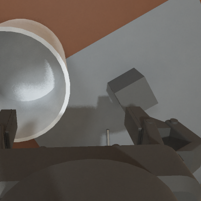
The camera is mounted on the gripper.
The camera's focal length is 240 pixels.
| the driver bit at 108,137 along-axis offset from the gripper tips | 79 millimetres |
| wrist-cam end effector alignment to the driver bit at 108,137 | 48 millimetres right / 74 millimetres down |
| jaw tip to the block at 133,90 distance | 83 millimetres |
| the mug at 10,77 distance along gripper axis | 83 millimetres |
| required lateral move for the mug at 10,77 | Left |
